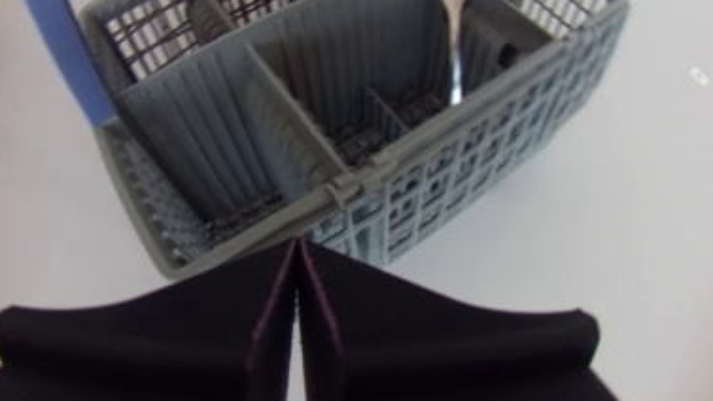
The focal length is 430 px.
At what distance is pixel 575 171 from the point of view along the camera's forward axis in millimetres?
247

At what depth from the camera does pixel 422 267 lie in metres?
0.226

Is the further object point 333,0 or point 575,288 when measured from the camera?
point 575,288

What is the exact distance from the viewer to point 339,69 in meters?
0.204

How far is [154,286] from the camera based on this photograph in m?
0.221

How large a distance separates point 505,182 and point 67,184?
290 mm

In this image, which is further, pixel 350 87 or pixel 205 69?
pixel 350 87

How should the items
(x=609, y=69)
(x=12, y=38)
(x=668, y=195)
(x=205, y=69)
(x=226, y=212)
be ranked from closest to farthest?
(x=205, y=69) → (x=226, y=212) → (x=668, y=195) → (x=609, y=69) → (x=12, y=38)

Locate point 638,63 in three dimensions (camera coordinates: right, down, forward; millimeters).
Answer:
(237, -100, 286)

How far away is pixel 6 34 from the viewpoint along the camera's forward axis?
341mm

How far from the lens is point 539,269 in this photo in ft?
0.726

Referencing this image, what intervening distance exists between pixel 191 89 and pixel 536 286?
0.646ft

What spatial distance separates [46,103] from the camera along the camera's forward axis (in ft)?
0.945

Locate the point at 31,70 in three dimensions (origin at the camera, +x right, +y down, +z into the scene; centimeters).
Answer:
(-30.6, -11.3, 30.8)

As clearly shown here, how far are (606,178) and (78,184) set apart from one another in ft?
1.150

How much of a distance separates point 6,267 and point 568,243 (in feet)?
1.180

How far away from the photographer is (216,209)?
0.210m
